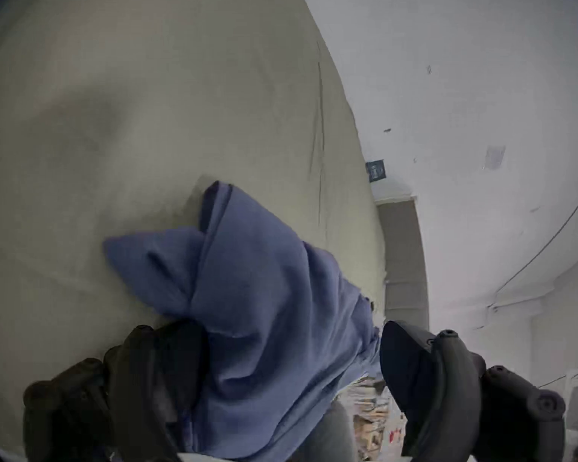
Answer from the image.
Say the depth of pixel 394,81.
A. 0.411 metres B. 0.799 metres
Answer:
B. 0.799 metres
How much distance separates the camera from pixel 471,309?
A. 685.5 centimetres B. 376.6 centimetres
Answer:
B. 376.6 centimetres
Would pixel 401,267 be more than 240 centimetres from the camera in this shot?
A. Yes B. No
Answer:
B. No
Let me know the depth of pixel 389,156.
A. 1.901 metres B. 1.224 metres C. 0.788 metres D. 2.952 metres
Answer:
B. 1.224 metres
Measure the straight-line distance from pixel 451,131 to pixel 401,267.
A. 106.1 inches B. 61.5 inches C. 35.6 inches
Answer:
C. 35.6 inches
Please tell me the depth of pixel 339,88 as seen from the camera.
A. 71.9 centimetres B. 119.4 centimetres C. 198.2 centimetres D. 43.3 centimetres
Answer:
A. 71.9 centimetres
